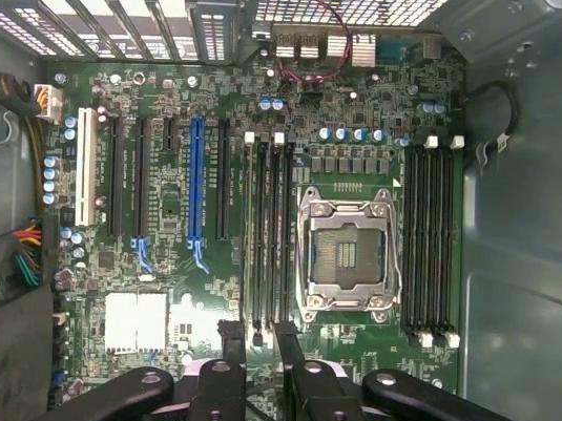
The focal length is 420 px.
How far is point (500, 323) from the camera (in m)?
0.28
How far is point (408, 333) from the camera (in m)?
0.31
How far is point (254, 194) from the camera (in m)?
0.32
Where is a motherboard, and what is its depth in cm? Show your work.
Location: (216, 192)
Edge pixels: (62, 228), (461, 220)
Apparent size = sqrt((461 - 62)**2 + (228 - 220)**2) = 399 px
Physical size ~ 30.8 cm
Distance = focal length * physical size / apparent size = 420 * 30.8 / 399 = 32.4 cm
